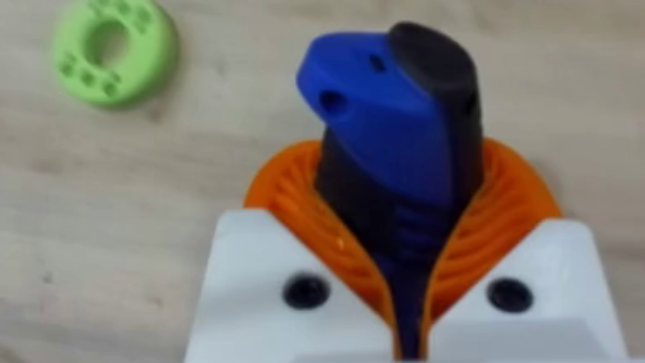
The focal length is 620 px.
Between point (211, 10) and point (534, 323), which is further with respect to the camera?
point (211, 10)

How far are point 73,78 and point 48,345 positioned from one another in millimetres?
188

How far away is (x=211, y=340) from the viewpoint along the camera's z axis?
136mm

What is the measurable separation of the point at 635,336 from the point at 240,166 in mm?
280

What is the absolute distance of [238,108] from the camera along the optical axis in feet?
1.479

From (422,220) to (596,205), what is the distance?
25.9cm

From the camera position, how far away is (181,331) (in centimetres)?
43.8

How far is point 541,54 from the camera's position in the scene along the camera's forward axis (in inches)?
15.78

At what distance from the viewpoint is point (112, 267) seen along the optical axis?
457 mm

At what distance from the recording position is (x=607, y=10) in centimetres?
39.3

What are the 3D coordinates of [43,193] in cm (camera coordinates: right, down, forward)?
(-20.3, 0.7, 48.0)

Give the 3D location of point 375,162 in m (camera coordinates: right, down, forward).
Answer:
(0.014, -0.005, 0.162)

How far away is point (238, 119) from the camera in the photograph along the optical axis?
44.9 cm

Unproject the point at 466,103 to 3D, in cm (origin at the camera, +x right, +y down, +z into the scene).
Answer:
(3.8, -2.0, 15.7)

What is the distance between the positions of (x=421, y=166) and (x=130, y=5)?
365mm

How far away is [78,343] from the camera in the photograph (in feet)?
1.494

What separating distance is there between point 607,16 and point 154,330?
374 mm

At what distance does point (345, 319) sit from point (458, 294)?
28mm

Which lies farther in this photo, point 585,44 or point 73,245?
point 73,245

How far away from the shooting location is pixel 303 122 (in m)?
0.437

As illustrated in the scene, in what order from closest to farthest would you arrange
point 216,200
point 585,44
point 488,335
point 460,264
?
point 488,335 < point 460,264 < point 585,44 < point 216,200

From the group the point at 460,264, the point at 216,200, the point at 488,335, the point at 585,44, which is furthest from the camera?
the point at 216,200
